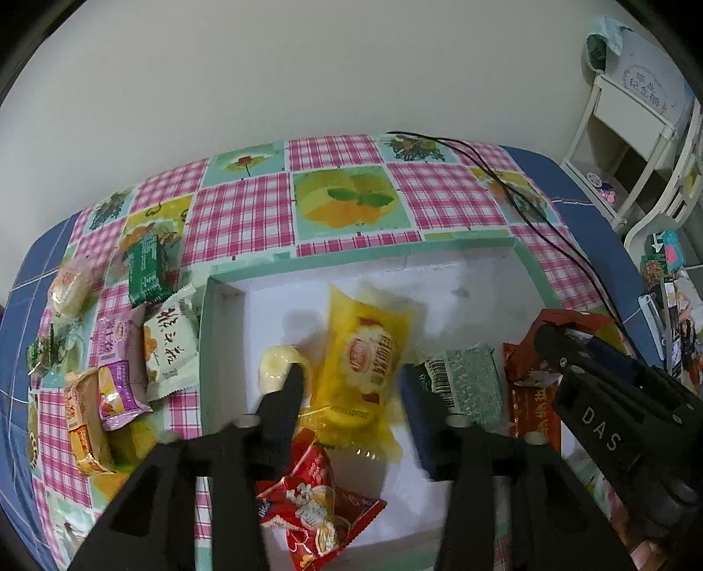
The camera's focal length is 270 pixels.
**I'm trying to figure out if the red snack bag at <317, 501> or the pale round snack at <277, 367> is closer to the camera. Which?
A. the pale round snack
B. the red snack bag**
B

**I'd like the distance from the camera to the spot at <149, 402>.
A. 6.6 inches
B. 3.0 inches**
A

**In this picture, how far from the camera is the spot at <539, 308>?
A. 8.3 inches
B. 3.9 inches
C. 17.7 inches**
A

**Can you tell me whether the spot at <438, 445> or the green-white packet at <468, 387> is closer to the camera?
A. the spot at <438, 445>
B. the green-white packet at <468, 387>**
A

